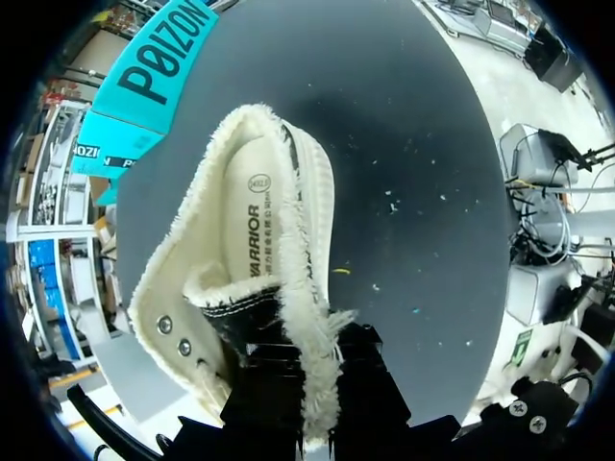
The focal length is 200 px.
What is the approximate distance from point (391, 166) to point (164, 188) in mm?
283

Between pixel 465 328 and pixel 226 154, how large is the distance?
0.23m

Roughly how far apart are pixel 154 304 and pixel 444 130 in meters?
0.23

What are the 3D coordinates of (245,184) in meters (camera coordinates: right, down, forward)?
(-0.046, -0.035, 0.124)

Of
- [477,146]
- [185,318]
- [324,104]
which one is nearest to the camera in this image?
[185,318]

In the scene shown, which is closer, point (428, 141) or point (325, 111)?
point (428, 141)

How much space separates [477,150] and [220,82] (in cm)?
30.9

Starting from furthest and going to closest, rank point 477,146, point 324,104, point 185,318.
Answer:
1. point 324,104
2. point 477,146
3. point 185,318

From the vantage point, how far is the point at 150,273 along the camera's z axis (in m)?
0.07

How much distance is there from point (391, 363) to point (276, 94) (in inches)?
10.86

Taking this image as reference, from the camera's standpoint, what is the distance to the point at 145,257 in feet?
0.80

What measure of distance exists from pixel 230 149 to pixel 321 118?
0.275 feet

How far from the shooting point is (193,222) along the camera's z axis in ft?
0.34

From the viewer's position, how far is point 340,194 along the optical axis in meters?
0.15

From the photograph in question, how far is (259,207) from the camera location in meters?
0.12

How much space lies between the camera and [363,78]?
141 millimetres

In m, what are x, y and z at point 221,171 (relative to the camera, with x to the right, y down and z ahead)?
(-0.064, -0.045, 0.120)

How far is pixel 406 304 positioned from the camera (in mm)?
137

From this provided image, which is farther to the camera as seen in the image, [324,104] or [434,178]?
[324,104]

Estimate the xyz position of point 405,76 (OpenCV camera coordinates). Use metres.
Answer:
(0.082, -0.150, 0.130)

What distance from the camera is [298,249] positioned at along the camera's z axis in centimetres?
9.6

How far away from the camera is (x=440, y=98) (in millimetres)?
122

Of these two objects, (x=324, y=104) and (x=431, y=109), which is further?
(x=324, y=104)
